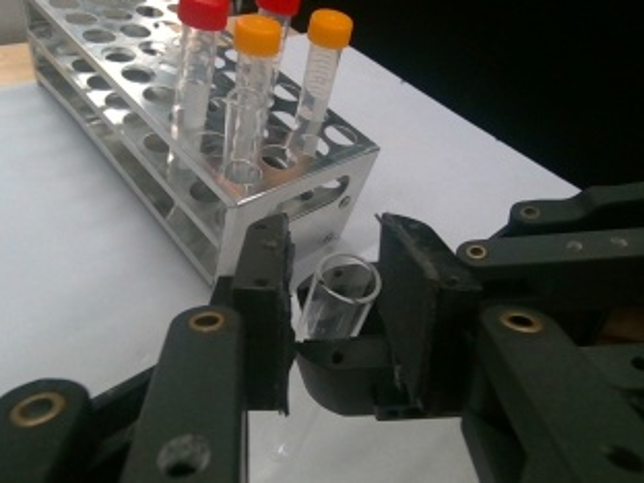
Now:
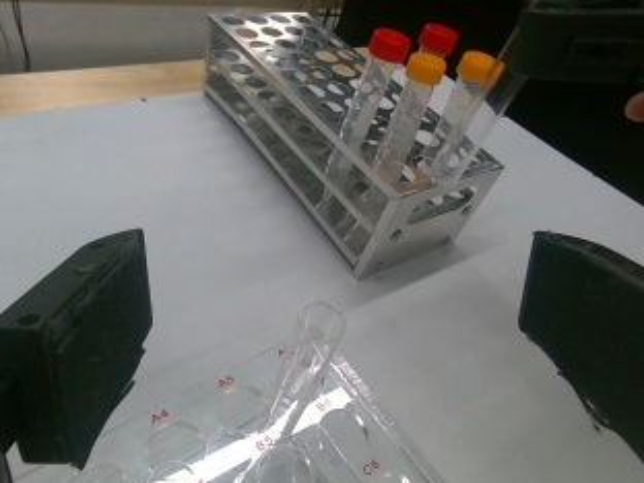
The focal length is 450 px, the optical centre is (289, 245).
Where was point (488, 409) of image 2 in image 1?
[374, 448]
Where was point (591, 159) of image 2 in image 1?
[504, 116]
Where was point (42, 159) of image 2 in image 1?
out of view
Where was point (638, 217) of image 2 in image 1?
[542, 182]
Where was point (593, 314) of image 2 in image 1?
on the gripper
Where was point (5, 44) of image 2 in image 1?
out of view
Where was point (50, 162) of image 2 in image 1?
out of view
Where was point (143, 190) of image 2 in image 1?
out of view
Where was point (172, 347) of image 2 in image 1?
out of view
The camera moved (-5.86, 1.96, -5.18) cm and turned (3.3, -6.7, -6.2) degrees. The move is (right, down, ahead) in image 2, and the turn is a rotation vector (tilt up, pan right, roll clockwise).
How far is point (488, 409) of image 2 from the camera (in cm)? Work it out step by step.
Match in image 1: (374, 448)
Lens distortion: small
With the camera's turn undone = (374, 448) rotated by (-3.3, 6.7, 6.2) degrees = (408, 498)
Disparity in y = 498 - 409 = 89 px
Pixels from centre = 498 - 245 = 253 px
Depth = (focal length · move down - pixels from centre · move ahead) / disparity = (450 · 1.96 - 253 · (-5.18)) / 89 = (882 - (-1310.54)) / 89 = 2192.54 / 89 = 24.6 cm
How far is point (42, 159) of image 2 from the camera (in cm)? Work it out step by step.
Match in image 1: out of view, so can't triangulate
Depth by eye ≈ 31.3 cm
